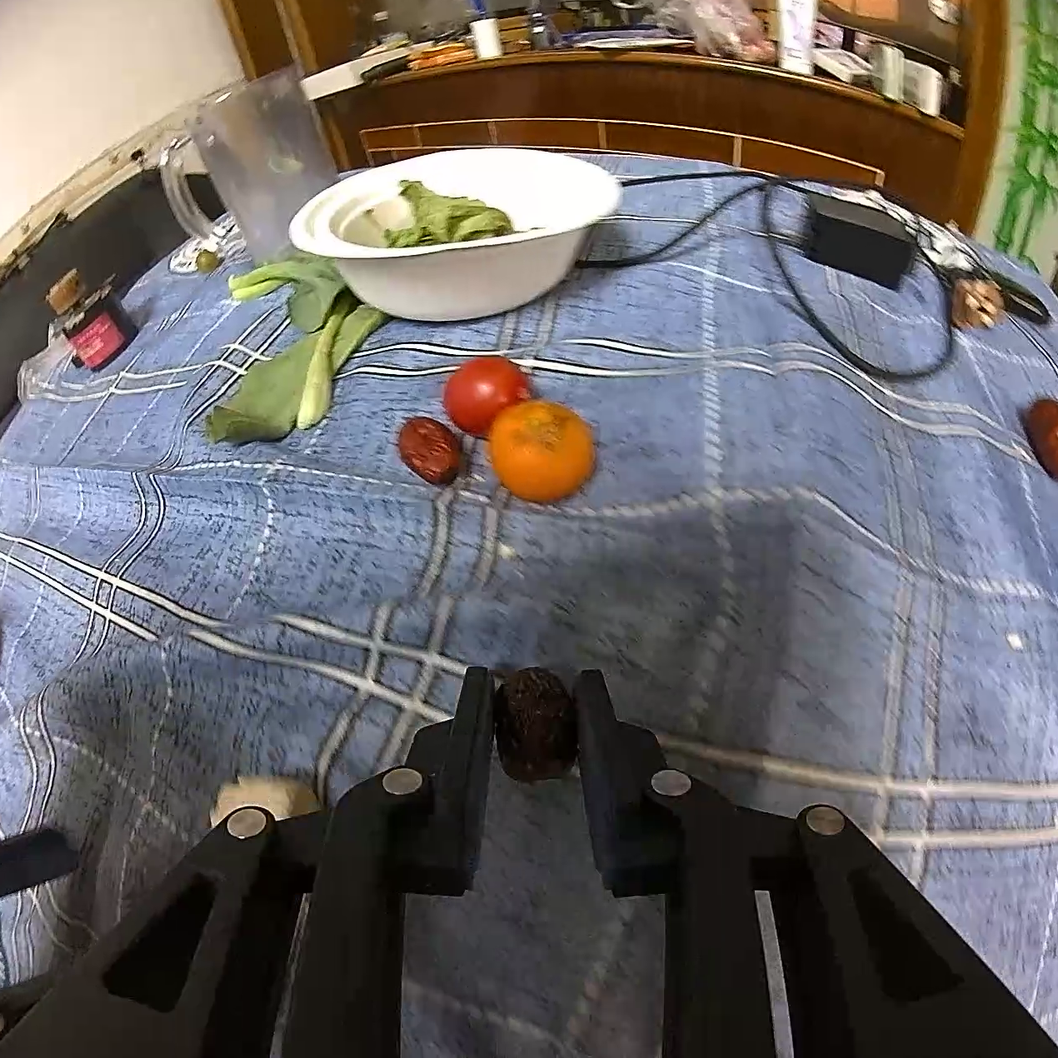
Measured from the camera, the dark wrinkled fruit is 10.8 cm away.
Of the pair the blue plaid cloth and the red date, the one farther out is the red date.
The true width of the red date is 1.9 cm.
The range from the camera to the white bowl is 18.5 cm.
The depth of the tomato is 16.3 cm.
